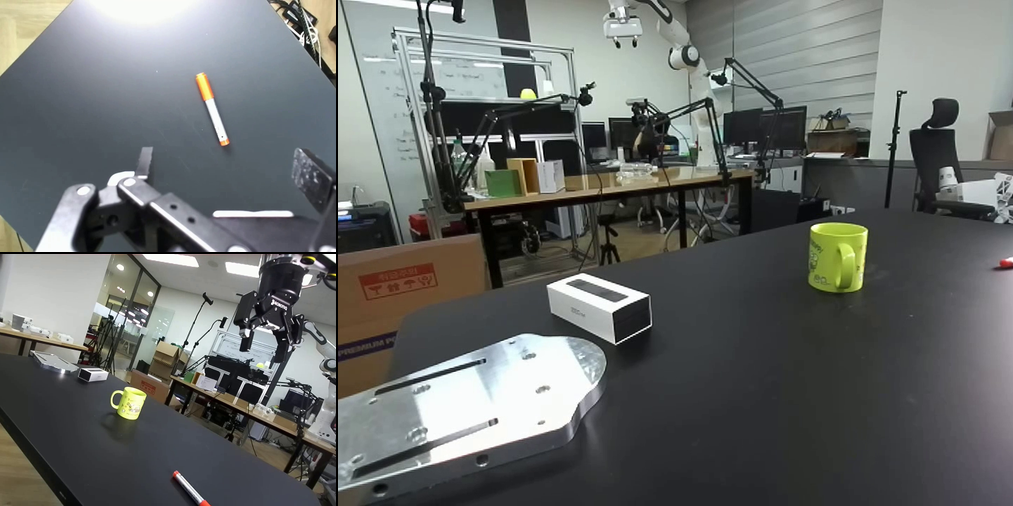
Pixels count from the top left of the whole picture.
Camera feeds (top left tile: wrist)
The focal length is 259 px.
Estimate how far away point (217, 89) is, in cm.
48.2
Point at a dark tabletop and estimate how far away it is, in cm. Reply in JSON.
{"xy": [90, 116], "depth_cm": 51.8}
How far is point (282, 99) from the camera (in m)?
0.473
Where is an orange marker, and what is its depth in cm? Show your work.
Pixel: (212, 109)
Endpoints: (199, 73), (225, 145)
Apparent size = sqrt((225 - 199)**2 + (145 - 73)**2) = 77 px
Real size ~ 14.1 cm
Depth = focal length * real size / apparent size = 259 * 14.1 / 77 = 47.4 cm
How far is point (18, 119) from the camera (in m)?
0.537
